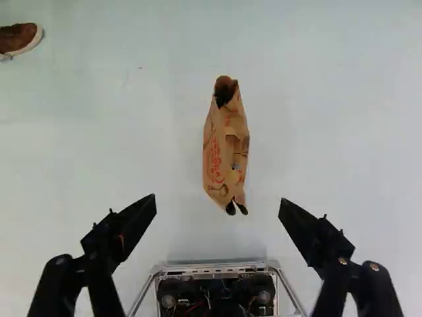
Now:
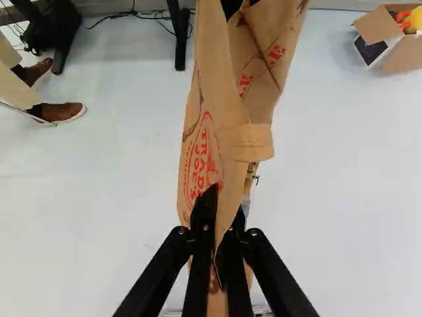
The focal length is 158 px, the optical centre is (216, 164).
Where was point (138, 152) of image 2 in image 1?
[118, 92]
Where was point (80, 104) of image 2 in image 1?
[34, 26]
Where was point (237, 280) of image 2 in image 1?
on the gripper
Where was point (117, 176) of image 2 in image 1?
[95, 123]
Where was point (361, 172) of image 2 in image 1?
[397, 124]
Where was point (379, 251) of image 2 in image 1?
[395, 212]
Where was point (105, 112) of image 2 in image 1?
[67, 35]
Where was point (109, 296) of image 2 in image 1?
hidden
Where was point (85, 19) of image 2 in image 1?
out of view
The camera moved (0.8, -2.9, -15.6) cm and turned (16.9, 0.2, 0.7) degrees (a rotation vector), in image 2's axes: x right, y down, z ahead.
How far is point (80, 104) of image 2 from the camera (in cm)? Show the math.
Match in image 1: (34, 26)
Lens distortion: too large to triangulate
Depth ≈ 94.3 cm
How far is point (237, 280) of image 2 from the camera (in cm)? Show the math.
Match in image 1: it moves with the camera, so can't triangulate
Depth ≈ 9.3 cm
